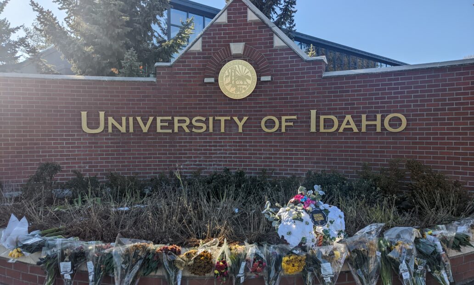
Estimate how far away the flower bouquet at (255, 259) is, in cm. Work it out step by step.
Edge pixels: (256, 244), (255, 275)
Real size ~ 30.2 cm
Apparent size = sqrt((256 - 255)**2 + (275 - 244)**2) = 31 px
Focal length ~ 320 px
Depth = focal length * real size / apparent size = 320 * 30.2 / 31 = 311.7 cm
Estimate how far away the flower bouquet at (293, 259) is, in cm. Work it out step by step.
Edge pixels: (293, 248), (293, 274)
Real size ~ 25.2 cm
Apparent size = 274 - 248 = 26 px
Depth = focal length * real size / apparent size = 320 * 25.2 / 26 = 310.2 cm
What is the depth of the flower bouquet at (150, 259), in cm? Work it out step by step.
Edge pixels: (157, 246), (142, 276)
Real size ~ 32.5 cm
Apparent size = sqrt((157 - 142)**2 + (276 - 246)**2) = 34 px
Depth = focal length * real size / apparent size = 320 * 32.5 / 34 = 305.9 cm
